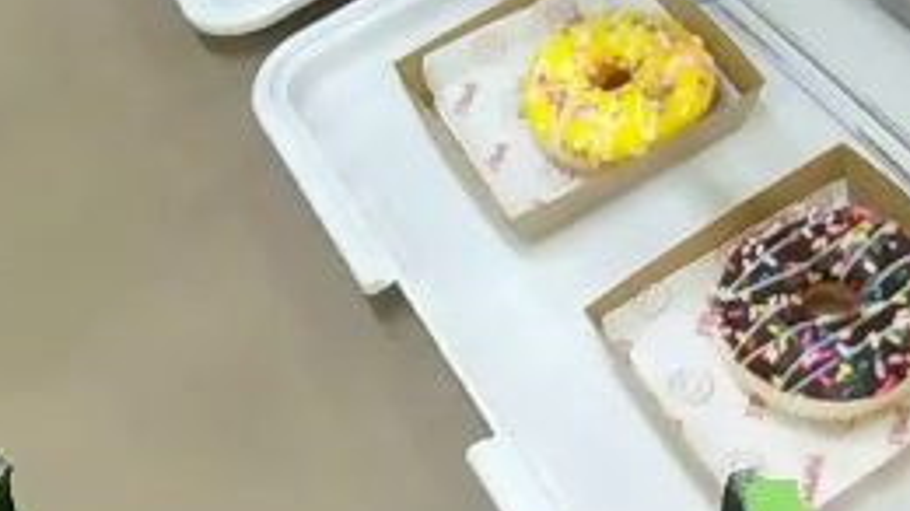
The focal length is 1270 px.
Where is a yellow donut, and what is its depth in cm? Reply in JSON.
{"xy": [624, 78], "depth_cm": 60.5}
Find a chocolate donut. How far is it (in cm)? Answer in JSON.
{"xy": [827, 295], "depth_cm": 47.9}
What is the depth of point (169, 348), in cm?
62.5
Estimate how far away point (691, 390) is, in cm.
50.4
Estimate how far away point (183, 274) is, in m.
0.654
